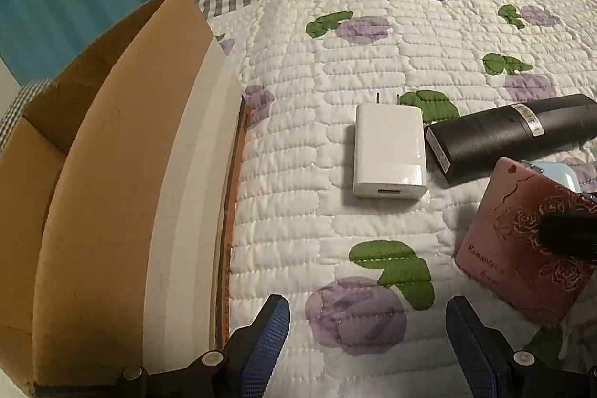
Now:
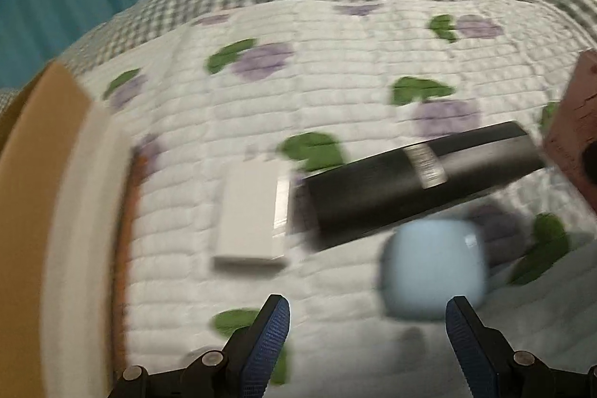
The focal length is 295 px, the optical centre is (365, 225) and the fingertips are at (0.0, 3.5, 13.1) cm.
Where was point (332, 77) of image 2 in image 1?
[430, 47]
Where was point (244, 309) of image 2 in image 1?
[381, 241]
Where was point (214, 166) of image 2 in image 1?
[335, 112]
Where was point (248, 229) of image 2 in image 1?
[389, 160]
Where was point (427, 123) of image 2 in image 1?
[515, 90]
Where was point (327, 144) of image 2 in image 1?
[439, 100]
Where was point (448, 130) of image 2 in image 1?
[533, 97]
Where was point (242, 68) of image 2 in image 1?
[345, 34]
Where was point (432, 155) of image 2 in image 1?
[531, 112]
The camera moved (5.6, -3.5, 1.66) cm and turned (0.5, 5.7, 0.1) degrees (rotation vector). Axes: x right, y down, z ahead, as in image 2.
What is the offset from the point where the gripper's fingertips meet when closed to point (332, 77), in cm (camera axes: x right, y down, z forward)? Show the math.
Same point in image 1: (430, 47)
Lens distortion: too large to triangulate
Depth by eye ≈ 19.1 cm
Right of the camera ≈ -2.4 cm
Down from the camera ≈ -10.6 cm
Offset = (right, down, depth) - fingertips = (-2.4, -10.6, 19.1) - (0.0, 3.5, 13.1) = (-2.4, -14.1, 6.0) cm
Between the fingers? no
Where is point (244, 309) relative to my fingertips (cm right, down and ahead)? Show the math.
Same point in image 1: (381, 241)
Lens distortion: too large to triangulate
Depth by eye ≈ 14.0 cm
Right of the camera ≈ -6.3 cm
Down from the camera ≈ 4.4 cm
Offset = (right, down, depth) - fingertips = (-6.3, 4.4, 14.0) - (0.0, 3.5, 13.1) = (-6.3, 0.9, 0.9) cm
Between the fingers? no
